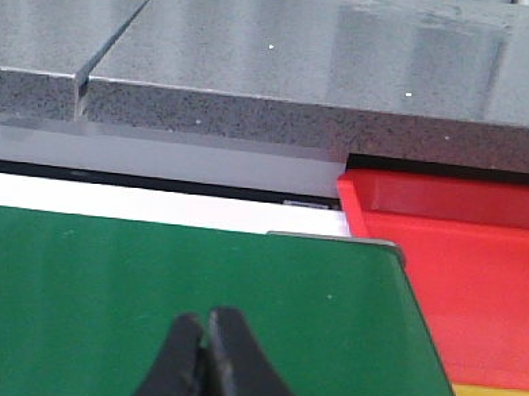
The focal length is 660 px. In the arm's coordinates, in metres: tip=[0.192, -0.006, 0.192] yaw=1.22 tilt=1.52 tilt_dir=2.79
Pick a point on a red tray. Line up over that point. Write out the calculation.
Red tray: pixel (524, 272)
Where the gripper would land: below the image
Offset right in the image ≈ 0.239 m
Offset up in the image ≈ 0.334 m
Image right, in the arm's axes = (cos(yaw), sin(yaw)) = (cos(1.22), sin(1.22)) = (0.344, 0.939)
Image up, in the arm's axes = (-sin(yaw), cos(yaw)) = (-0.939, 0.344)
Move = offset right × image right + offset up × image up = 0.239 × (0.344, 0.939) + 0.334 × (-0.939, 0.344) = (-0.231, 0.339) m
New position = tip + move = (0.192, -0.006) + (-0.231, 0.339) = (-0.039, 0.333) m
Length of the move = √((-0.231)² + 0.339²) = 0.410 m
Already lined up (within 0.02 m)? 0.410 ≥ 0.02, so no
